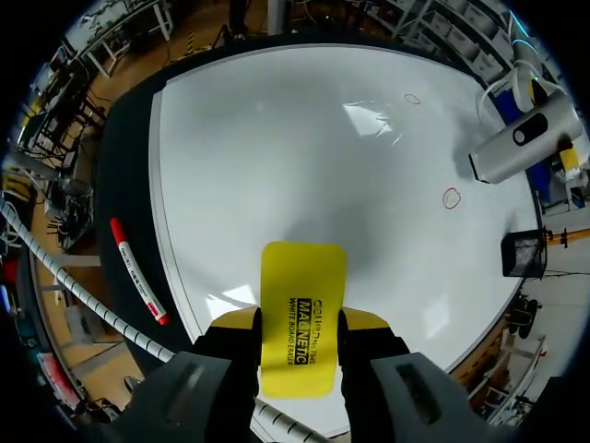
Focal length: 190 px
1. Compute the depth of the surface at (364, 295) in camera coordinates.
178 millimetres
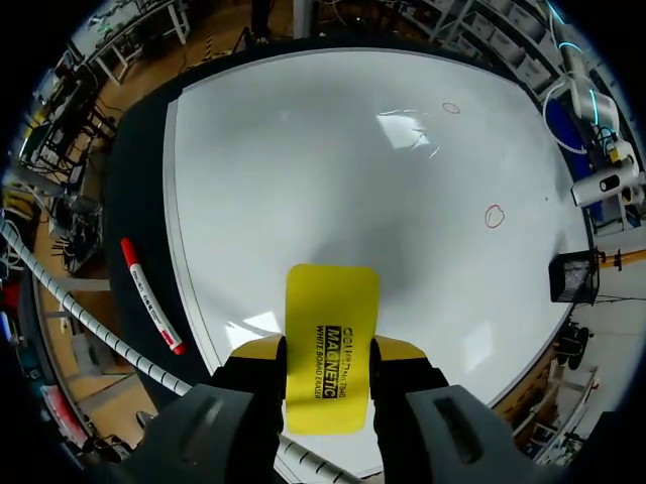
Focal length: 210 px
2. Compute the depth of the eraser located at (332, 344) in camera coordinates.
97 millimetres
